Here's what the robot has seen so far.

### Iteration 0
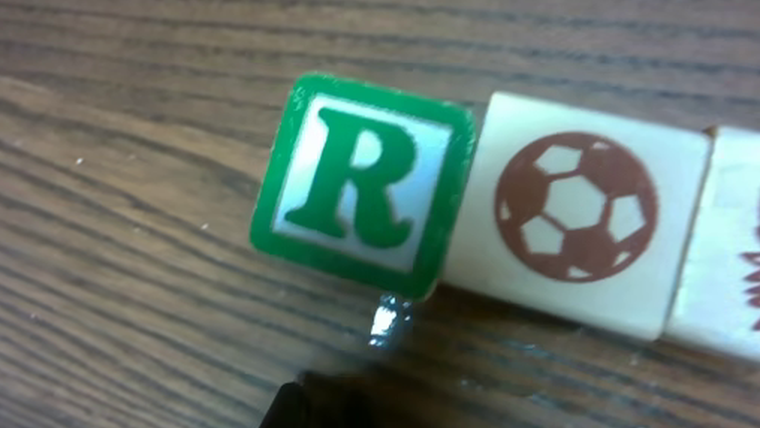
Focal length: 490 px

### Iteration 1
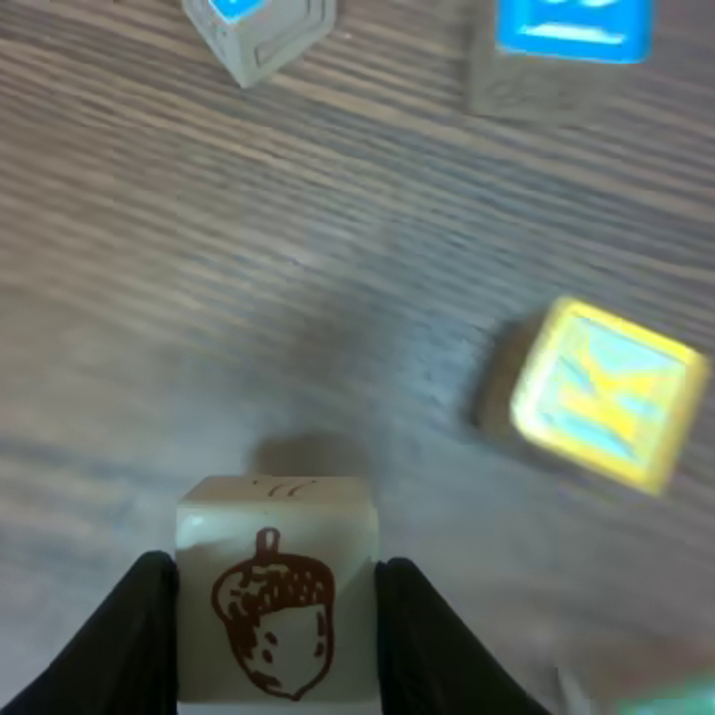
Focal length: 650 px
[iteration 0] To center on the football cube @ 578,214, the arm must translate right.
